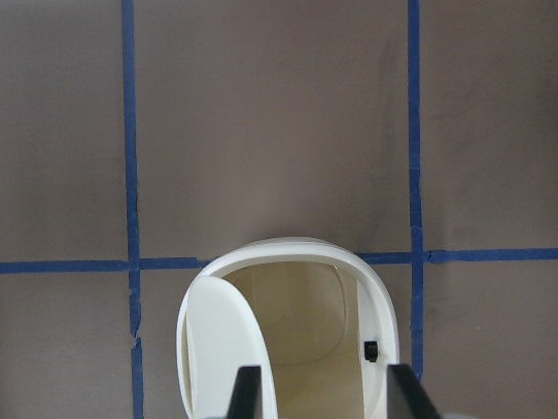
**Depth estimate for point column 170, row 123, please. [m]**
around 0.408 metres

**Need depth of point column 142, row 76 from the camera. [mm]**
around 408 millimetres

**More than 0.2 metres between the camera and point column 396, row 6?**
yes

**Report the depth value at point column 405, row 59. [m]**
around 0.400 metres

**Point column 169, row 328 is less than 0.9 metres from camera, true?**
yes

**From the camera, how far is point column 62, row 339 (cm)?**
around 41.6 centimetres

